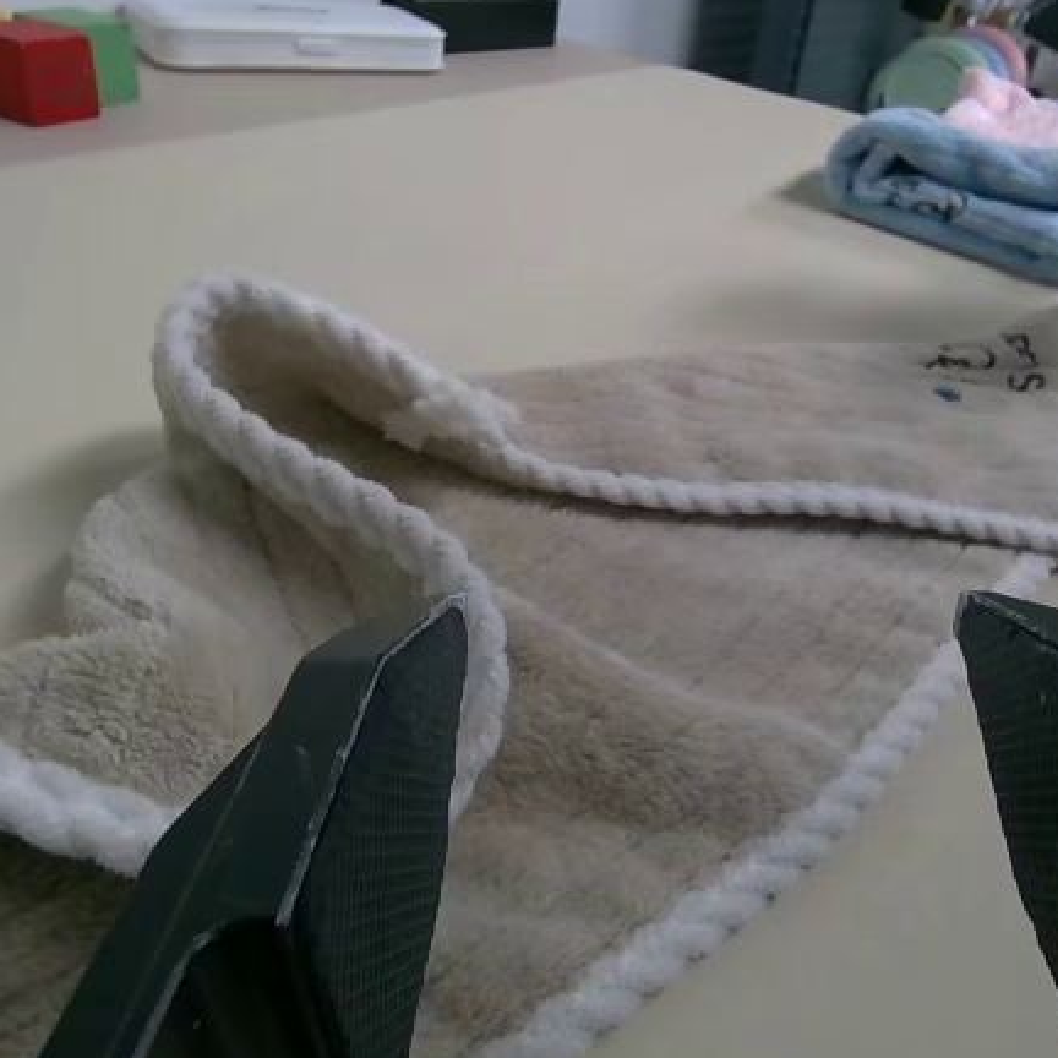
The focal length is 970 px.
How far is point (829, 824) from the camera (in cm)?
17.4
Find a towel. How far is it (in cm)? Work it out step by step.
Position in the image: (1024, 209)
Endpoints: (955, 251), (993, 142)
Size in pixels = sqrt((993 - 955)**2 + (251 - 142)**2) = 115 px
Physical size ~ 5.8 cm
Distance = focal length * physical size / size in pixels = 970 * 5.8 / 115 = 48.9 cm
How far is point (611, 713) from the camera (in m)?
0.185
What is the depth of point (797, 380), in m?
0.325
